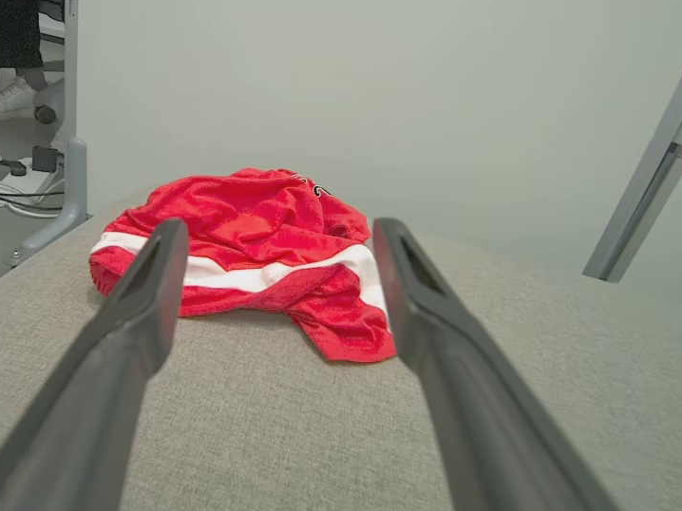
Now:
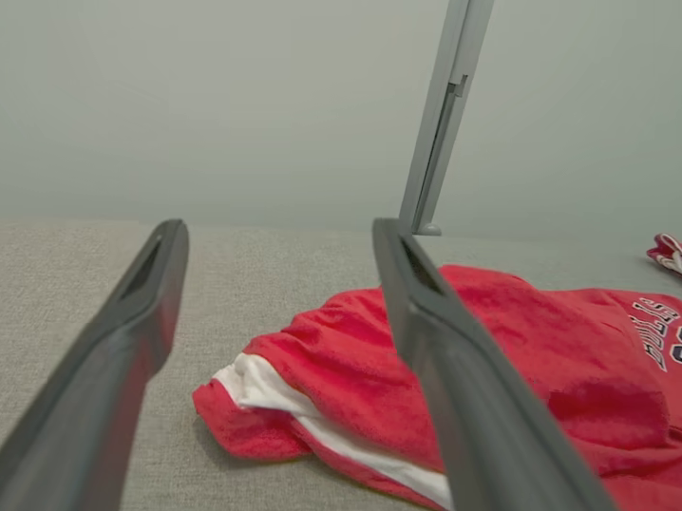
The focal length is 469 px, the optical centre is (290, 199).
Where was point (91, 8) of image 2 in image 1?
[337, 26]
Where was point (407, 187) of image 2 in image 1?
[599, 240]
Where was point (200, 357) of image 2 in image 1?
hidden
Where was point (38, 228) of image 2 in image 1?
hidden
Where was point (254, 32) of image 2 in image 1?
[477, 65]
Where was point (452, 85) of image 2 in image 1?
[675, 145]
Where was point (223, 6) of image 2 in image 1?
[454, 37]
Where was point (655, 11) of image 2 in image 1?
out of view
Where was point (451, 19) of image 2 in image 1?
out of view
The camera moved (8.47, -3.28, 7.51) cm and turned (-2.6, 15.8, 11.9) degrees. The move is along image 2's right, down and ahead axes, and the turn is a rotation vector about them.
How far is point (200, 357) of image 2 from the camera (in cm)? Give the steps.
Match in image 1: hidden, so can't triangulate
Depth by eye ≈ 29.2 cm
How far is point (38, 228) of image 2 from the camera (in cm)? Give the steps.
Match in image 1: hidden, so can't triangulate
Depth by eye ≈ 44.9 cm
